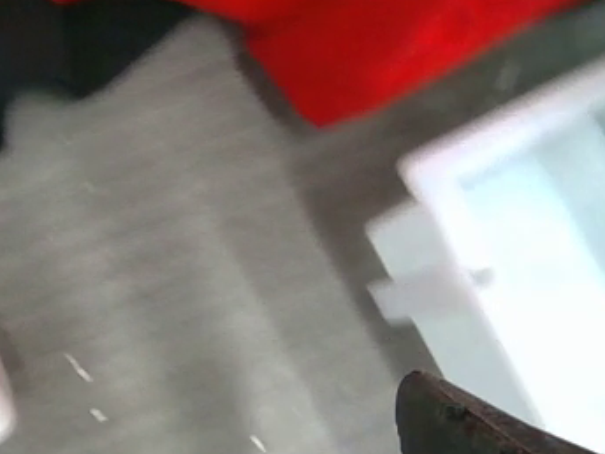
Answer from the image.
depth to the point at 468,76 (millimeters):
298
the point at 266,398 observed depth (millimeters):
260
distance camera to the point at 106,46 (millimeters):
261
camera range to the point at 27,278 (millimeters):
249
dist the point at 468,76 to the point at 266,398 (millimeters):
140
